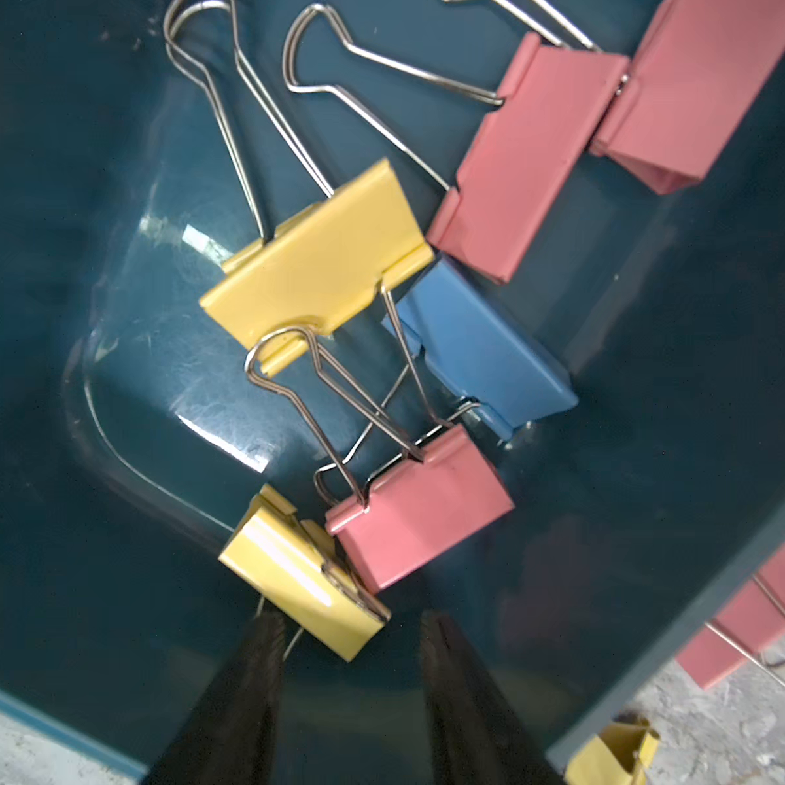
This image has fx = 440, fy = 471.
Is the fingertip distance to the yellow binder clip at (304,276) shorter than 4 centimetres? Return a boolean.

false

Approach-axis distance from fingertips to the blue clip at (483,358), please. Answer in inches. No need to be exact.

2 inches

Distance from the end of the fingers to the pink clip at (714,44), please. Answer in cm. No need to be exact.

14 centimetres

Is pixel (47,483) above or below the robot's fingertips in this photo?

above

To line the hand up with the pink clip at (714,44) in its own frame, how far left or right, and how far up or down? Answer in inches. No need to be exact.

3 inches to the right and 4 inches up

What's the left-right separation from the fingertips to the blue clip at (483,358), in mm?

33 millimetres to the right

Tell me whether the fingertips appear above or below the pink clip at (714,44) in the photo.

below

